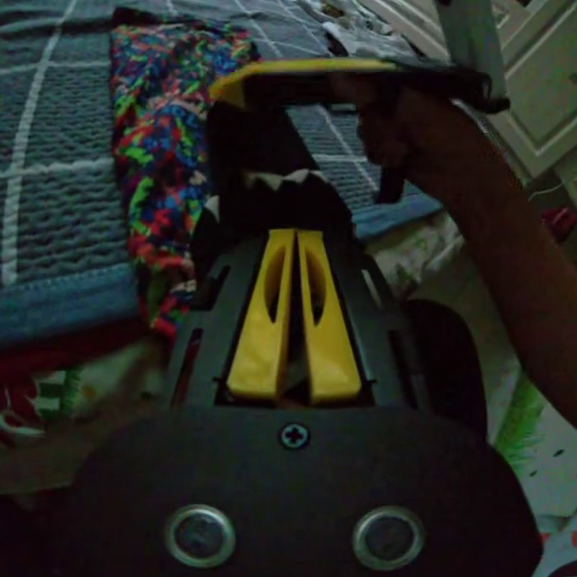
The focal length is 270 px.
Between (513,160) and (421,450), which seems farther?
(513,160)

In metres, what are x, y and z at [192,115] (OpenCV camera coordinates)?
(-0.093, -0.157, 0.204)

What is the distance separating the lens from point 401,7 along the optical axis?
0.725 meters

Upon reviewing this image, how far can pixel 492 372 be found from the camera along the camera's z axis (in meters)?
1.216

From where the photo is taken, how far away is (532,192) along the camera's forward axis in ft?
2.562

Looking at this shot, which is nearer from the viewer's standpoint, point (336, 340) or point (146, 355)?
point (336, 340)

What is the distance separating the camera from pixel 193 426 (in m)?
0.055

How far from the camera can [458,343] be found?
0.287 meters

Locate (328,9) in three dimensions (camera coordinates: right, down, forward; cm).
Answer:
(13.0, -92.4, 56.1)

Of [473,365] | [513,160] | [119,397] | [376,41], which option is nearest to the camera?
[119,397]

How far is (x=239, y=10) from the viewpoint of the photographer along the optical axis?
380 millimetres

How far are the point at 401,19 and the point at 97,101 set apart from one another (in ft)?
4.746

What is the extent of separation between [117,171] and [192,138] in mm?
71

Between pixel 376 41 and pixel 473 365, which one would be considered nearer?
pixel 473 365

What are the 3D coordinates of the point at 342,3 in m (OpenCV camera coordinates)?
(0.172, -0.904, 0.515)

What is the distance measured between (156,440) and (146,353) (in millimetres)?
120

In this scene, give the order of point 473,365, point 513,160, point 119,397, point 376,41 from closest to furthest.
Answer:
point 119,397, point 473,365, point 376,41, point 513,160

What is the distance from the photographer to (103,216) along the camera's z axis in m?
0.159

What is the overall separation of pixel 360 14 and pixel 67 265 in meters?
1.005

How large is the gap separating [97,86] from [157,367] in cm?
28.3

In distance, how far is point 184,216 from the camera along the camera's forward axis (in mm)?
166

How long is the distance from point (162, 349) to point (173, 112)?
198 millimetres

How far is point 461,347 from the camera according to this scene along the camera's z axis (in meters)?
0.287
